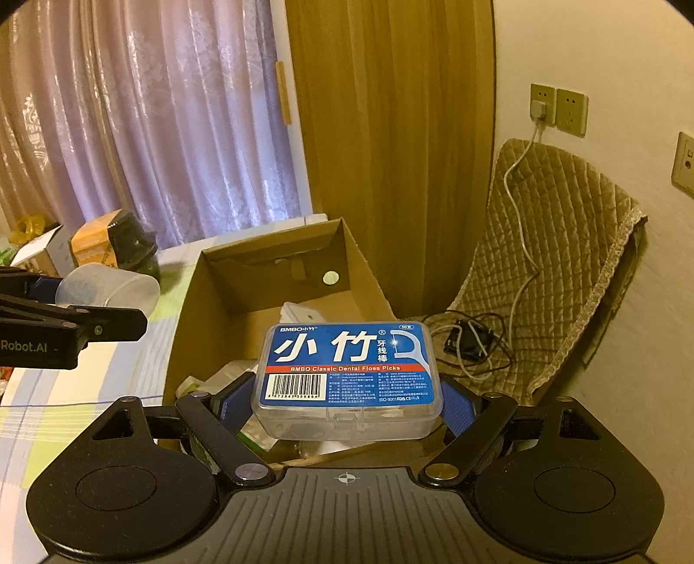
Operator: Which edge of the photo, left or right, is the cardboard box at x=187, y=330 farther from?
Robot: right
Operator: After spinning the image half a turn, is the cardboard box at x=187, y=330 on the left-hand side?
Robot: no
